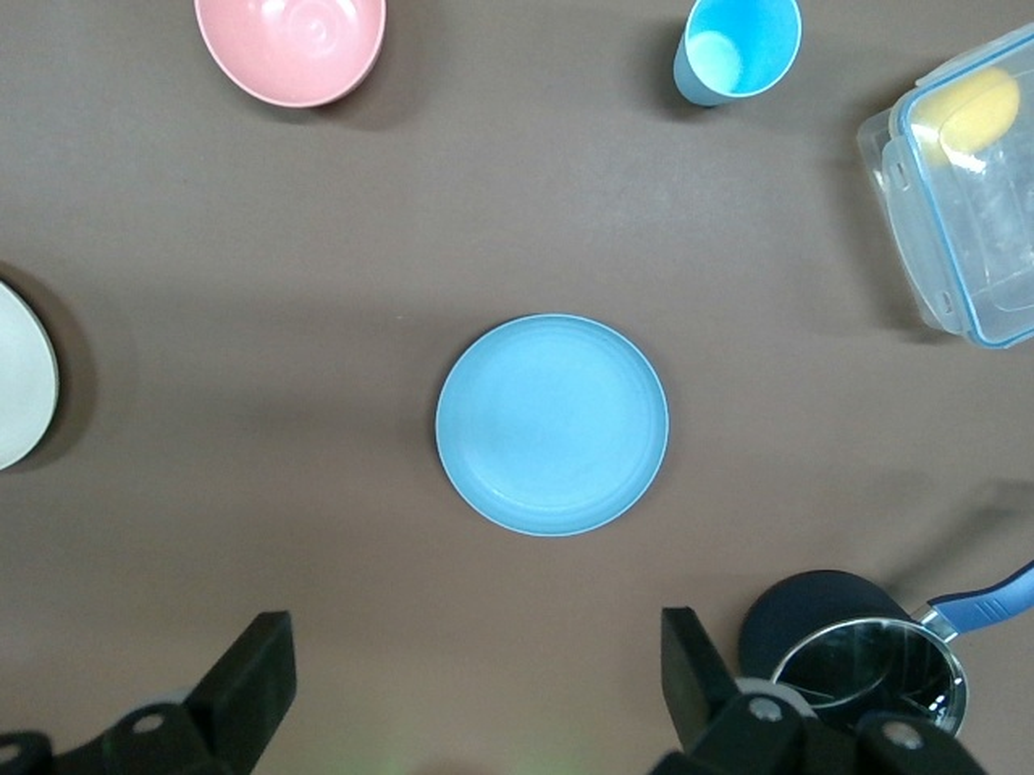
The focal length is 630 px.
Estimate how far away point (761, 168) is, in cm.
51.3
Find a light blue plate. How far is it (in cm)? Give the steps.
Pixel: (551, 404)
Edges: (437, 425), (668, 425)
Size in pixels = 668 - 437 = 231 px
Real size ≈ 20.1 cm
Distance = focal length × real size / size in pixels = 630 × 20.1 / 231 = 54.8 cm
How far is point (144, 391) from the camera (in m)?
0.56
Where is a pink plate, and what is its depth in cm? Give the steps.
Pixel: (293, 52)
Edges: (212, 54), (377, 54)
Size in pixels = 377 - 212 = 165 px
Real size ≈ 12.4 cm
Distance = focal length × real size / size in pixels = 630 × 12.4 / 165 = 47.3 cm
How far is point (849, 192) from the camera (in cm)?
51.5
